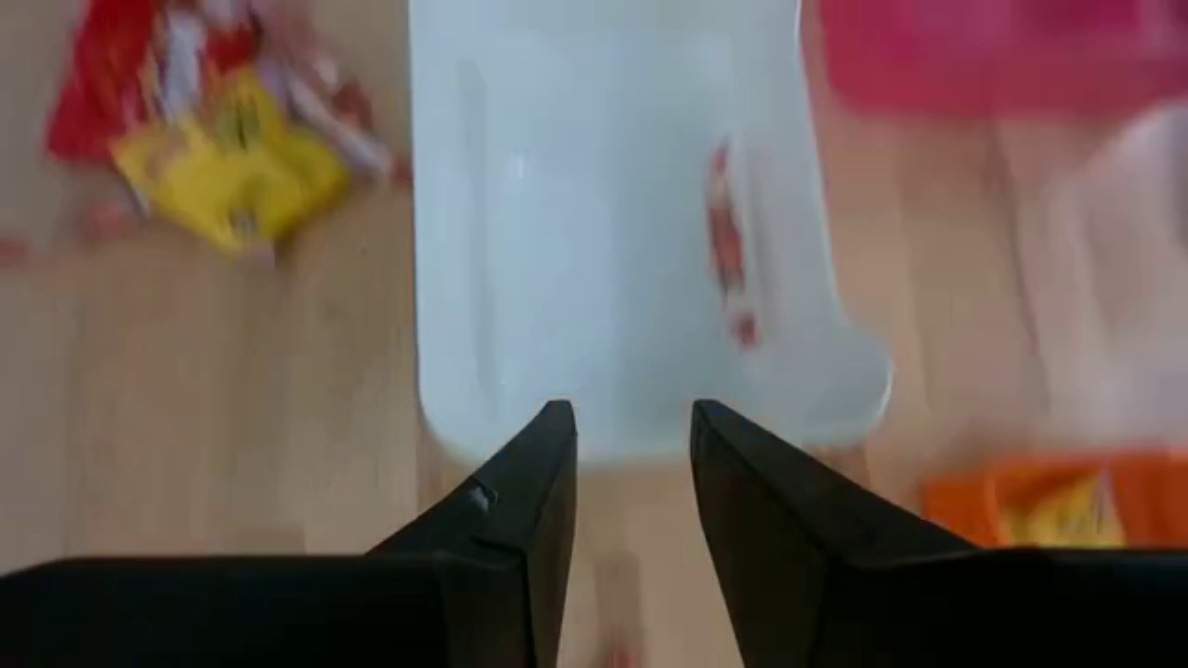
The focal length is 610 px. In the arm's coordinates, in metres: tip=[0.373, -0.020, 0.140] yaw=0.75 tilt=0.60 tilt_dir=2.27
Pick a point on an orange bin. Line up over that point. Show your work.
Orange bin: at (968, 500)
Where the gripper would land: (605, 461)
Gap right in the picture ≈ 0.131 m
Gap up in the picture ≈ -0.015 m
Picture right, in the arm's axes = (cos(yaw), sin(yaw)) = (cos(0.75), sin(0.75)) = (0.732, 0.682)
Picture up, in the arm's axes = (-sin(yaw), cos(yaw)) = (-0.682, 0.732)
Move = gap right · picture right + gap up · picture up = 0.131 · (0.732, 0.682) + (-0.015) · (-0.682, 0.732) = (0.106, 0.078) m
New position = tip + move = (0.373, -0.020) + (0.106, 0.078) = (0.479, 0.058) m
Length of the move = √(0.106² + 0.078²) = 0.132 m
Lined up before the move (within 0.02 m)? 0.132 ≥ 0.02, so no
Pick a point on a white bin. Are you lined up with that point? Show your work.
White bin: at (583, 95)
Where the gripper would land: (605, 461)
Gap right in the picture ≈ -0.011 m
Gap up in the picture ≈ 0.159 m
Picture right, in the arm's axes = (cos(yaw), sin(yaw)) = (cos(0.75), sin(0.75)) = (0.732, 0.682)
Picture up, in the arm's axes = (-sin(yaw), cos(yaw)) = (-0.682, 0.732)
Move = gap right · picture right + gap up · picture up = -0.011 · (0.732, 0.682) + 0.159 · (-0.682, 0.732) = (-0.116, 0.109) m
New position = tip + move = (0.373, -0.020) + (-0.116, 0.109) = (0.257, 0.089) m
Length of the move = √((-0.116)² + 0.109²) = 0.159 m
Lined up (within 0.02 m)? 0.159 ≥ 0.02, so no
